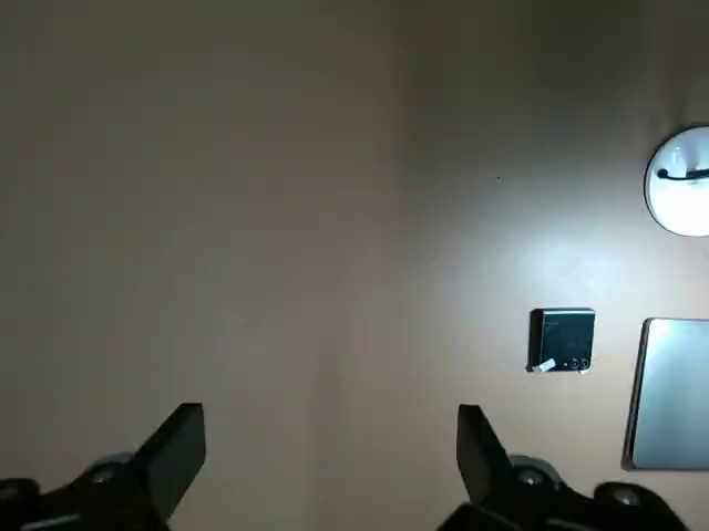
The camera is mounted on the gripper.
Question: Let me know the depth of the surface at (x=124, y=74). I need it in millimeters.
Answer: 511 mm

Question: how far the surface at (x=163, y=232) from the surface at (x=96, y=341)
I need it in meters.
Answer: 0.167 m

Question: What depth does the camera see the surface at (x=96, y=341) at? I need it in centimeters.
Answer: 54.9 cm

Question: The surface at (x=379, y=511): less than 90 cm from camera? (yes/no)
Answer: yes

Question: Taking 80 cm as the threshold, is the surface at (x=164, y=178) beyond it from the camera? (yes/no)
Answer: no

